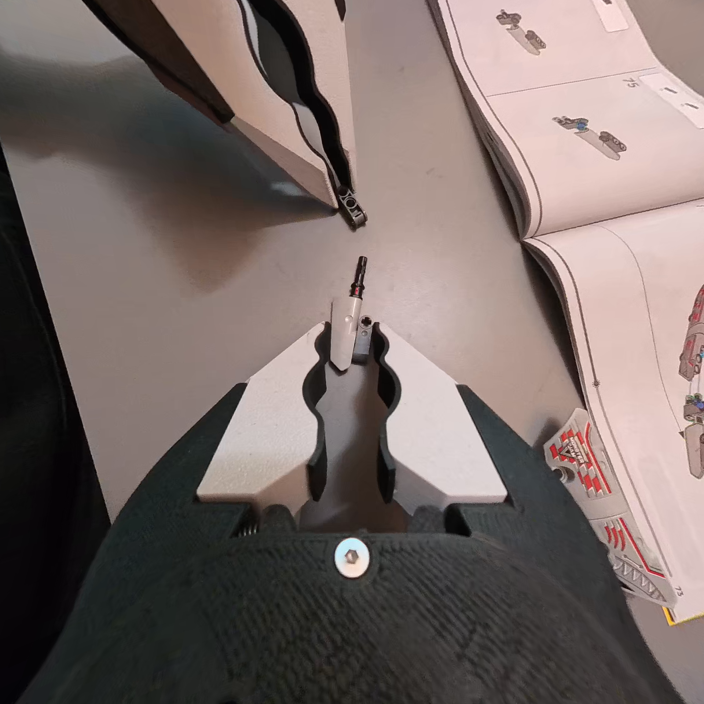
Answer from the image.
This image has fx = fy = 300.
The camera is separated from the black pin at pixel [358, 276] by 16 cm.
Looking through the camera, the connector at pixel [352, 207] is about 16 cm away.
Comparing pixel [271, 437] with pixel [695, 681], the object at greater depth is pixel [695, 681].
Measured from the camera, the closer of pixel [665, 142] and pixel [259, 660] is pixel [259, 660].
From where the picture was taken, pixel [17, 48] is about 18 cm away.
